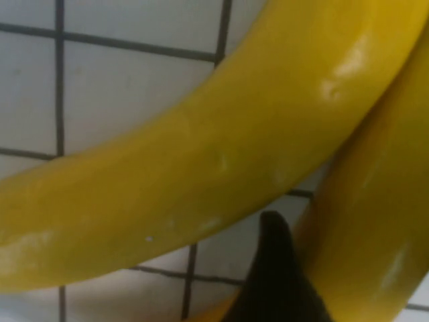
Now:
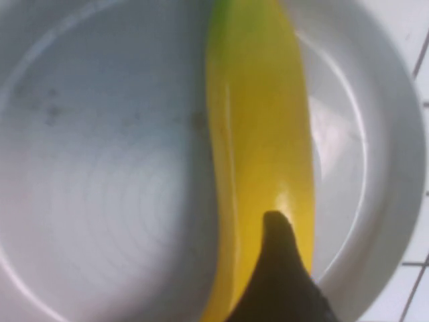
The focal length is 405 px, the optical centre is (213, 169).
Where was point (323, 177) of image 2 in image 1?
out of view
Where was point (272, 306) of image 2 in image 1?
on the gripper
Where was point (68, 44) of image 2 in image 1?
out of view
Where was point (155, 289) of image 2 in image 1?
out of view
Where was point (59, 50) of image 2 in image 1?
out of view
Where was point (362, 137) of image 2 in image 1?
out of view
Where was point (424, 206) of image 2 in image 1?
out of view
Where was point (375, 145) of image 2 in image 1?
out of view
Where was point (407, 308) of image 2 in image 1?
out of view
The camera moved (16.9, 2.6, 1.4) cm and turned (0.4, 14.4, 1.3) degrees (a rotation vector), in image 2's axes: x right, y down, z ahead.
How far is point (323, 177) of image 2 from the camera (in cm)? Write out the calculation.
Match in image 1: out of view, so can't triangulate
Estimated depth ≈ 17.9 cm
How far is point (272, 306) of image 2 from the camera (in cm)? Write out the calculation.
Match in image 1: it moves with the camera, so can't triangulate
Estimated depth ≈ 6.4 cm
